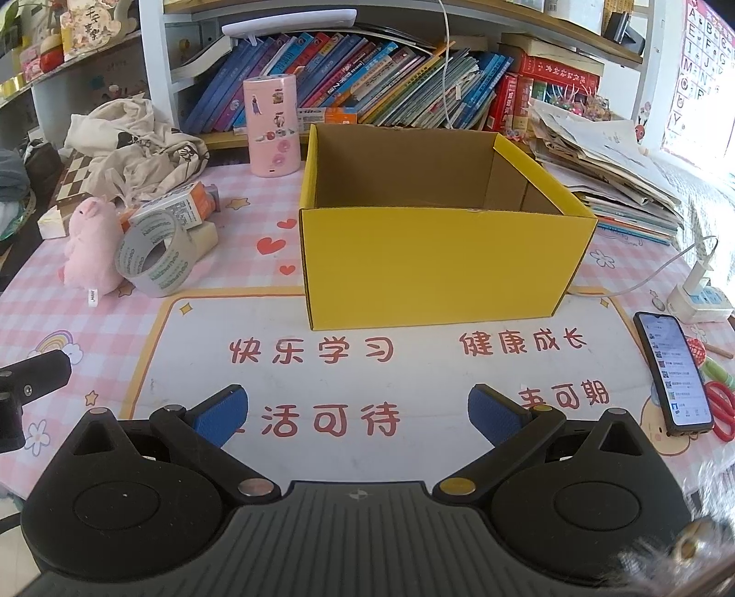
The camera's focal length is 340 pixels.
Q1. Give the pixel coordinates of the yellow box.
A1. (x=441, y=257)

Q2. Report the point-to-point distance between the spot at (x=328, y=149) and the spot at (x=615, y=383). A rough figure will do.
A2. 40 cm

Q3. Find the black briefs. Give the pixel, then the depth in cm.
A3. black briefs not found

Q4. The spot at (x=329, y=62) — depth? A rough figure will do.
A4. 52 cm

